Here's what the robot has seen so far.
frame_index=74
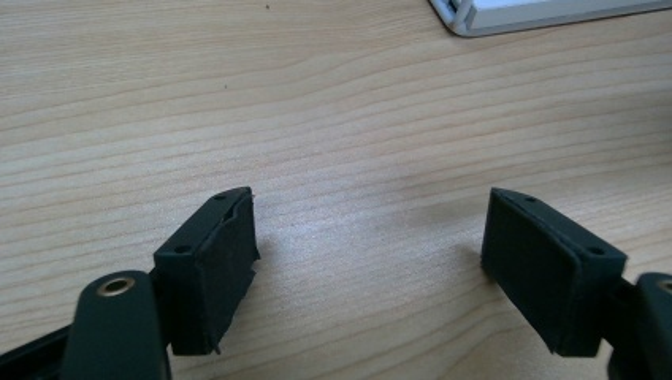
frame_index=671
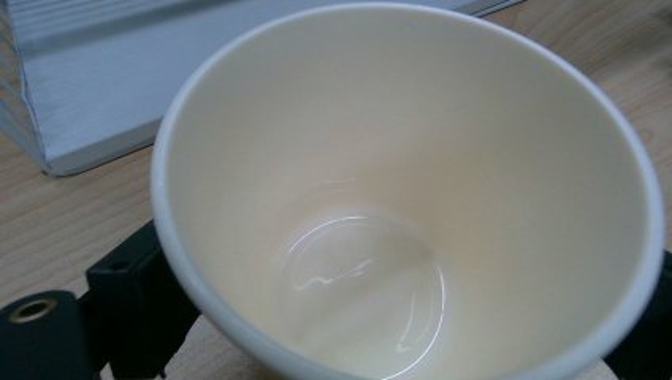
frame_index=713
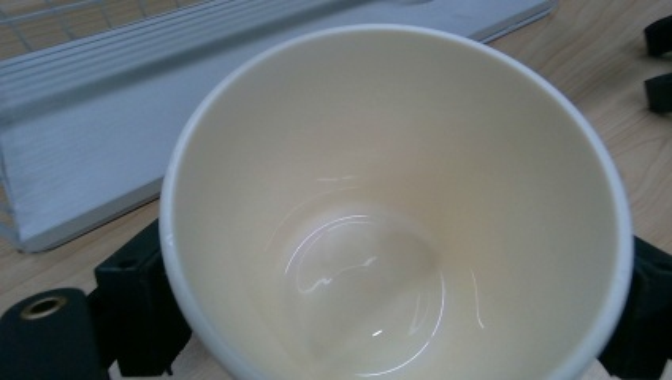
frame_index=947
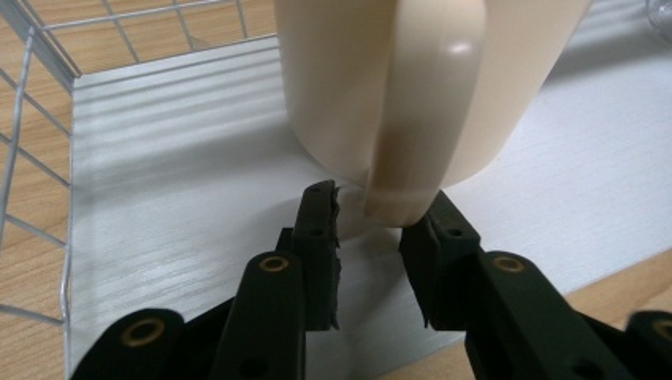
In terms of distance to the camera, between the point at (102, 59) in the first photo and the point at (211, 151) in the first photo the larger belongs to the point at (102, 59) in the first photo.
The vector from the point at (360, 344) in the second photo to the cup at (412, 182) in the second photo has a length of 5.6cm.
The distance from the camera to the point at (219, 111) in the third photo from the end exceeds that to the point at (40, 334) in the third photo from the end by 2.7cm.
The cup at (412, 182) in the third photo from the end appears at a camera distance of 12.0cm.
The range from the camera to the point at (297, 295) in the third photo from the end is 11.5cm.
